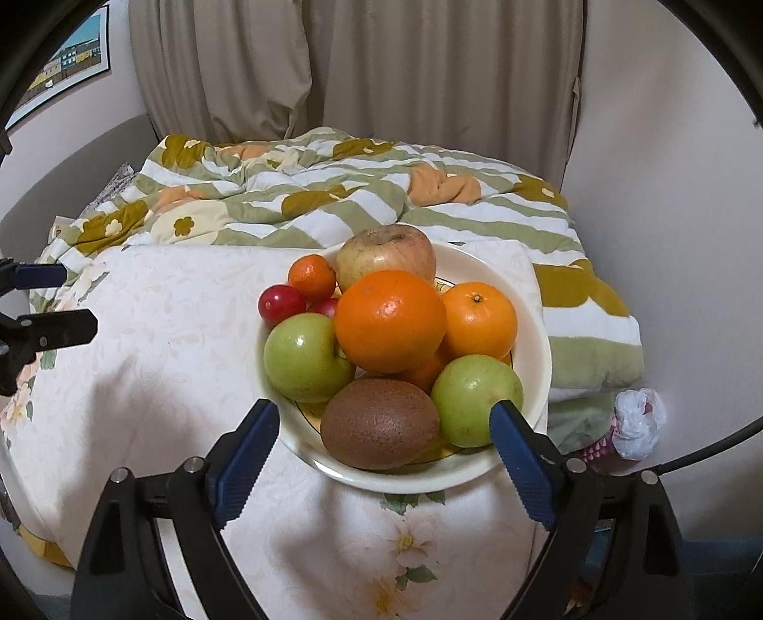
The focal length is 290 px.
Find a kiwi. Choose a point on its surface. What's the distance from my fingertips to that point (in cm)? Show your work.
Where the fingertips would meet: at (384, 406), depth: about 12.9 cm
Kiwi: at (379, 422), depth: about 12.7 cm
Ahead = object depth - fingertip depth = 12.7 - 12.9 = -0.2 cm
Right of the fingertips: about -0.2 cm
Down from the fingertips: about 0.7 cm
Distance = sqrt(ahead^2 + right^2 + down^2) = sqrt((-0.2)^2 + (-0.2)^2 + 0.7^2) = 0.8 cm
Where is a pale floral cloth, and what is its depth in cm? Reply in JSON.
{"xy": [158, 334], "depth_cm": 22.1}
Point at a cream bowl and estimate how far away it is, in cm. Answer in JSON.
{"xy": [531, 359], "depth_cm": 17.8}
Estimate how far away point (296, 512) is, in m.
0.141
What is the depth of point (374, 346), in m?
0.136
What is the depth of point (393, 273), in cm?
15.1
